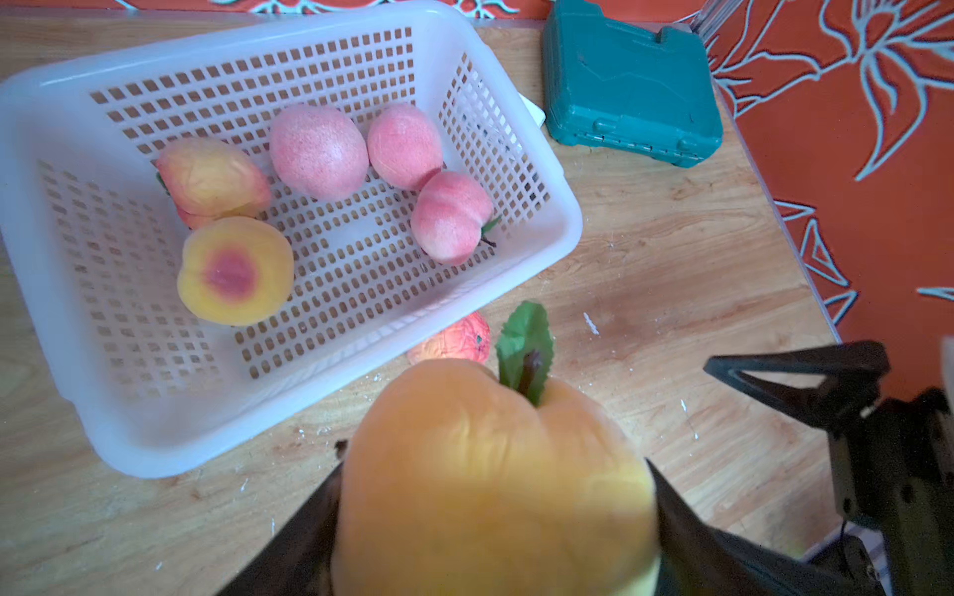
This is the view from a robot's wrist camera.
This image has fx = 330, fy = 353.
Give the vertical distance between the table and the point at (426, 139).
6.9 cm
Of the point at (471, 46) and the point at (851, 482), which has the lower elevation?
The point at (471, 46)
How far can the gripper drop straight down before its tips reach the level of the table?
23.7 cm
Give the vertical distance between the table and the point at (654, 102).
5.6 cm
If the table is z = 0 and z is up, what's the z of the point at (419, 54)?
6.8 cm
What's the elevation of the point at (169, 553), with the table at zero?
0.0 cm
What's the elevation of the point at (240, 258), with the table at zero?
7.6 cm
